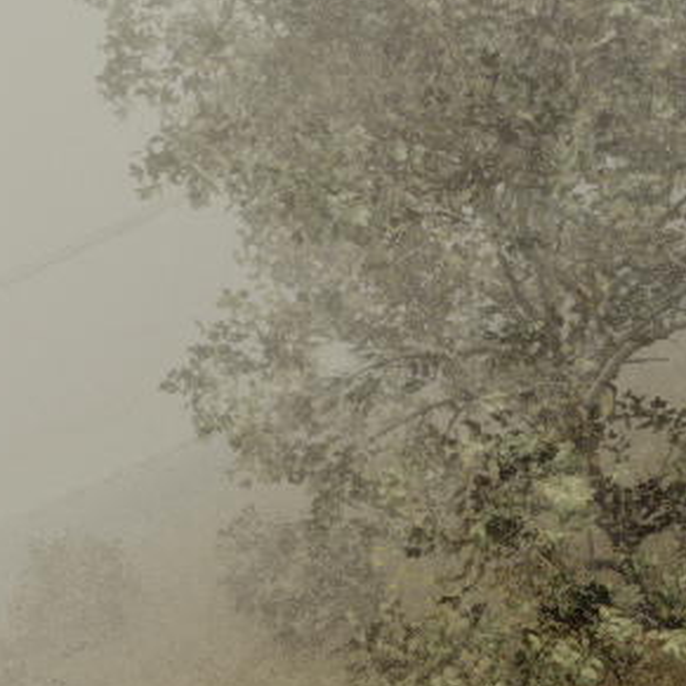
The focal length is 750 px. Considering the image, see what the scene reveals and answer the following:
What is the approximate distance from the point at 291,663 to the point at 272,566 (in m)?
2.70

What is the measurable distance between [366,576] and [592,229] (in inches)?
395

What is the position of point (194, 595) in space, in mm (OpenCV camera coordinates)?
(-4176, 7491, 23476)

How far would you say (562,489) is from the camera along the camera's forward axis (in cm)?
765

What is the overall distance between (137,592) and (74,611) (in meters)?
1.85

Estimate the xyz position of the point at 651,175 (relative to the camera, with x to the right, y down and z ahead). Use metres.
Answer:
(4.47, -2.41, 10.25)

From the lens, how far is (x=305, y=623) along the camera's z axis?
55.6ft

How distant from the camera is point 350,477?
1212 centimetres

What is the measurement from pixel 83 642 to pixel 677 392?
64.2 feet

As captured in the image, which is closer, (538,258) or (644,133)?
(644,133)

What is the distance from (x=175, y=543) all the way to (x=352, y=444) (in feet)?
61.9

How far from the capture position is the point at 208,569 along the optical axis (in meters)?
26.0

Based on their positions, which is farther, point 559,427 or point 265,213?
point 265,213

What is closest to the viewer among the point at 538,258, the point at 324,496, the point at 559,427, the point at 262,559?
the point at 559,427

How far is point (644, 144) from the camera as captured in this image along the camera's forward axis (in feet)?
33.5

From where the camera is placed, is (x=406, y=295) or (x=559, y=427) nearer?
(x=559, y=427)

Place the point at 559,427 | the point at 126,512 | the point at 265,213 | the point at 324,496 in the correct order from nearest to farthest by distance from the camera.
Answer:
the point at 559,427
the point at 265,213
the point at 324,496
the point at 126,512
